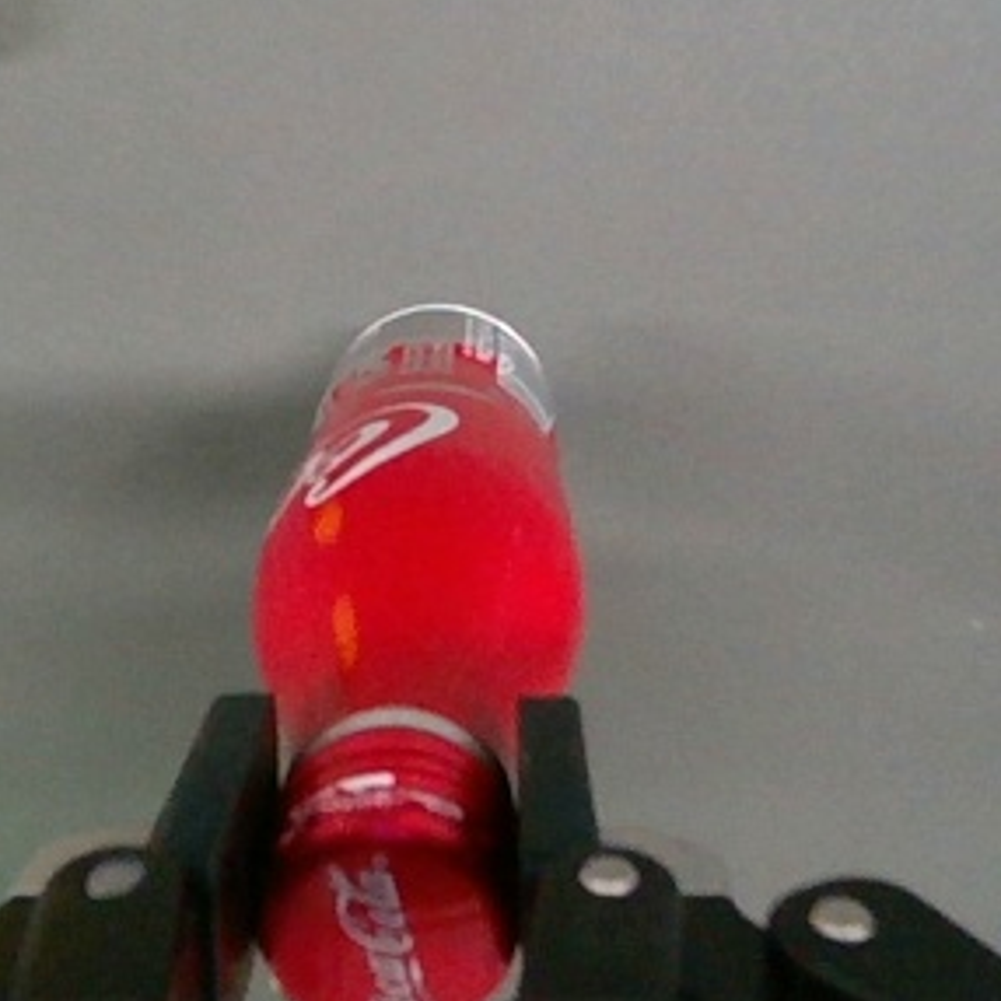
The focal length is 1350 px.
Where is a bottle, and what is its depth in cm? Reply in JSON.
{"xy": [418, 561], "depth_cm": 18.1}
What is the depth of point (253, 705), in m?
0.147
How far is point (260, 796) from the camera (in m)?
0.139
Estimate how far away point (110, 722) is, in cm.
39.5
